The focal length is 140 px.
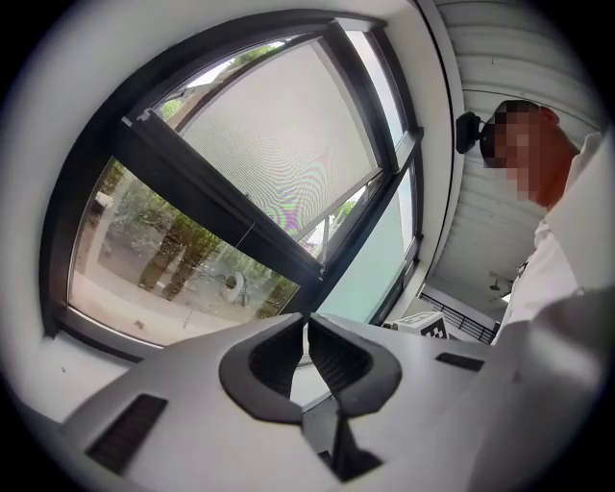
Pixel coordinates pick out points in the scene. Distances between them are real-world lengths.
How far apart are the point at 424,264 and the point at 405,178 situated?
2.324 metres

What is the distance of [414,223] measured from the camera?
1.837 metres

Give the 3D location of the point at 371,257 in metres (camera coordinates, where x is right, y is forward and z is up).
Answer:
(0.558, 1.170, -0.109)

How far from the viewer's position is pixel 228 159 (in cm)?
51.8

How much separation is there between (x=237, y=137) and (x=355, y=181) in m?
0.688

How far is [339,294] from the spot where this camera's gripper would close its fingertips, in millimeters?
1029

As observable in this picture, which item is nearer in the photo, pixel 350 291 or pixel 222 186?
pixel 222 186

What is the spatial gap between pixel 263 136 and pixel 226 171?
0.719ft

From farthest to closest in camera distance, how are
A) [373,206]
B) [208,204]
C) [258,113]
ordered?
[373,206] → [258,113] → [208,204]

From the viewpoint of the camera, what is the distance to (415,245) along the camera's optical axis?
6.619 feet

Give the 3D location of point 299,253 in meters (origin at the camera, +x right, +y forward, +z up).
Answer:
(-0.024, 0.535, -0.033)

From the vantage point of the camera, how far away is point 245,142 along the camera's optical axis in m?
0.508

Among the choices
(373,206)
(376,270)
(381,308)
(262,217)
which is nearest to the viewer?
(262,217)

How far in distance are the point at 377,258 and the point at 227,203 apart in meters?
1.288

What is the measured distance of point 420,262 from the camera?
2615 mm

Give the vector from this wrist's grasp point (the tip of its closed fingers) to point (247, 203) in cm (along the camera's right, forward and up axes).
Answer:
(-16.1, 24.6, 16.1)

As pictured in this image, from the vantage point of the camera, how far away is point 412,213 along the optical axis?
166.2cm

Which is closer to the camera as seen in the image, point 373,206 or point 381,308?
point 373,206

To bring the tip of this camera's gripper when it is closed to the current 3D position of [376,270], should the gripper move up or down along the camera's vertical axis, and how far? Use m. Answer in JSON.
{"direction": "down", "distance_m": 0.209}

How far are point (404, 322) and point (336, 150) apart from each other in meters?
0.797

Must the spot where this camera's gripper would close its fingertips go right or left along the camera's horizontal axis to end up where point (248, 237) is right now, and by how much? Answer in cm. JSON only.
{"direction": "left", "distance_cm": 17.1}

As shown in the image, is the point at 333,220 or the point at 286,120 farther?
the point at 333,220

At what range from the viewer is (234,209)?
1.120 feet

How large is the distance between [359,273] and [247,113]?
1.233 metres

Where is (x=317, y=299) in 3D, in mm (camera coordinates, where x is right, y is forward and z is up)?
(55, 659, -261)

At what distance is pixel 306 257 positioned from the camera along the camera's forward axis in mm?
566

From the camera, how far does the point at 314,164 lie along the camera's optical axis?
27.05 inches
